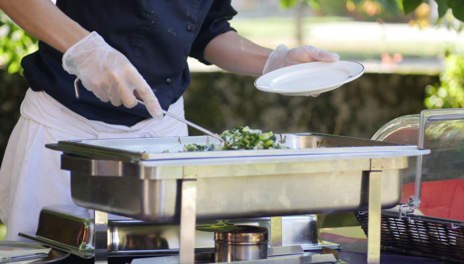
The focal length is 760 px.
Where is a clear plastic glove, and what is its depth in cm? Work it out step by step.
Position in the image: (109, 74)
Endpoints: (71, 47), (162, 113)
Apparent size = sqrt((162 - 71)**2 + (113 - 47)**2) = 112 px
Actual size ~ 20.6 cm
Depth = focal length * actual size / apparent size = 760 * 20.6 / 112 = 139.8 cm
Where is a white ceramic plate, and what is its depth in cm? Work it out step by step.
Position in the image: (309, 78)
Endpoints: (254, 85), (363, 69)
Apparent size = sqrt((363 - 254)**2 + (85 - 69)**2) = 110 px
Actual size ~ 23.0 cm
Depth = focal length * actual size / apparent size = 760 * 23.0 / 110 = 158.9 cm
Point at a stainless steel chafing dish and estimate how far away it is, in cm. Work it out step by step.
Position in the image: (233, 177)
Endpoints: (71, 180), (425, 152)
Apparent size = sqrt((425 - 71)**2 + (180 - 152)**2) = 355 px
Actual size ~ 56.3 cm
Depth = focal length * actual size / apparent size = 760 * 56.3 / 355 = 120.5 cm
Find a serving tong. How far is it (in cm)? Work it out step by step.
Position in the image: (170, 115)
Endpoints: (74, 84), (235, 148)
Apparent size = sqrt((235 - 74)**2 + (148 - 84)**2) = 173 px
Actual size ~ 31.0 cm
Depth = focal length * actual size / apparent size = 760 * 31.0 / 173 = 136.2 cm
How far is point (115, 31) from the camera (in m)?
1.632
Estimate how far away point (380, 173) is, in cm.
126.6
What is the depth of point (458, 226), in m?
1.347
